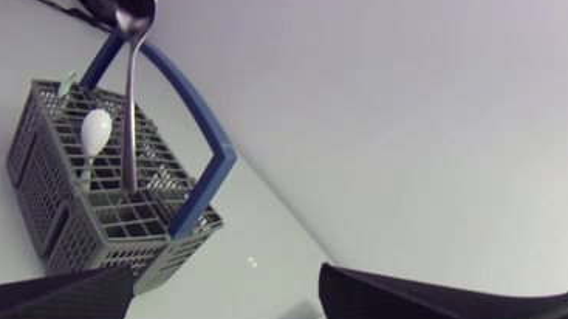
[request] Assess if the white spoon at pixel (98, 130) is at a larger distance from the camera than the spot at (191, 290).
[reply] No.
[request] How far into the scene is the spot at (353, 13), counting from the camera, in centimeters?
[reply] About 76.0 centimeters.
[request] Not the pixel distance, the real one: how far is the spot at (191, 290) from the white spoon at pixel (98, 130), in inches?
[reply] About 9.3 inches.
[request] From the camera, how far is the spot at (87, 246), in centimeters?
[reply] About 23.7 centimeters.
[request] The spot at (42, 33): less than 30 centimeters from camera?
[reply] No.
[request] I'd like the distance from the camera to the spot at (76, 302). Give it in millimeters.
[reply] About 62 millimeters.
